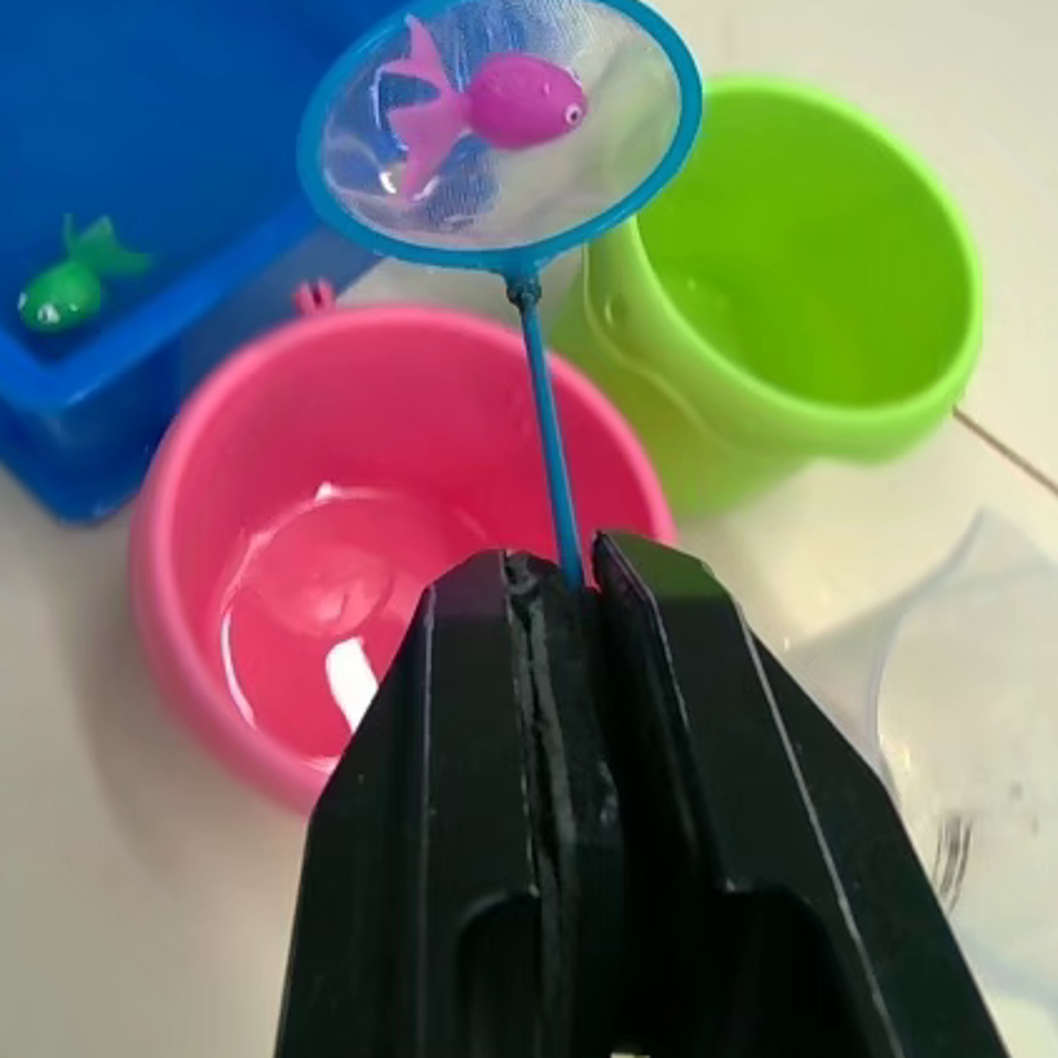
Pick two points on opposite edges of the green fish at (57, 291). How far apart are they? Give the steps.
True size ≈ 3.5 cm
Opposite edges: (25, 324), (114, 235)
Apparent size = √((114 - 25)² + (324 - 235)²) = 126 px
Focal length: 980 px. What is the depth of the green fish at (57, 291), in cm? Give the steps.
Distance from the camera = focal length × true size / apparent size = 980 × 3.5 / 126 = 27.2 cm
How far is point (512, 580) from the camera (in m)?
0.081
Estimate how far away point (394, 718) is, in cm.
6.7
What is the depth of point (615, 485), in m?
0.218
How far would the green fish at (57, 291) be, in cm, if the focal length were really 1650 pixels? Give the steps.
Distance from the camera = focal length × true size / apparent size = 1650 × 3.5 / 126 = 45.8 cm
